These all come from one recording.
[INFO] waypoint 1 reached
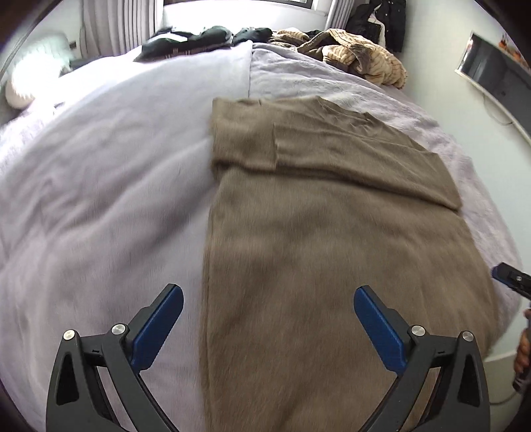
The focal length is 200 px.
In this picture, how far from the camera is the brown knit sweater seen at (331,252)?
17.6cm

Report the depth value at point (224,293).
13.9cm

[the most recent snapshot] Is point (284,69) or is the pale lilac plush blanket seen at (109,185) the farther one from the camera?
point (284,69)

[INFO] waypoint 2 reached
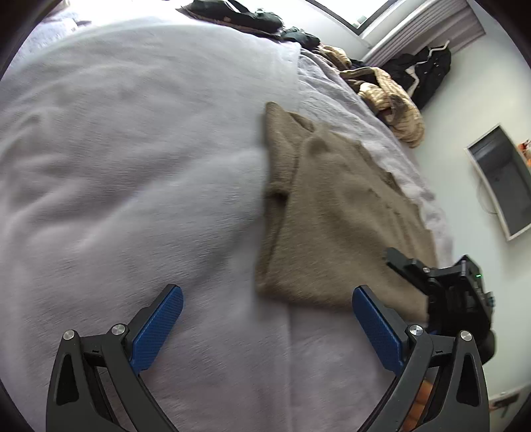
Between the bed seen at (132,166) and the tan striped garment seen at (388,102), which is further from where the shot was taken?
the tan striped garment

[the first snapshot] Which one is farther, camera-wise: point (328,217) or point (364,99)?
point (364,99)

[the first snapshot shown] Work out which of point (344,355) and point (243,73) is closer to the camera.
point (344,355)

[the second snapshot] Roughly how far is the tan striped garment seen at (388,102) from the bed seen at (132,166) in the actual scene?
81.4cm

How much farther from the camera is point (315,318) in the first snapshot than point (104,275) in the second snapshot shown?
5.7cm

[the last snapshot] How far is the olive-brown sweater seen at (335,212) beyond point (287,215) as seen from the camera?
4.4cm

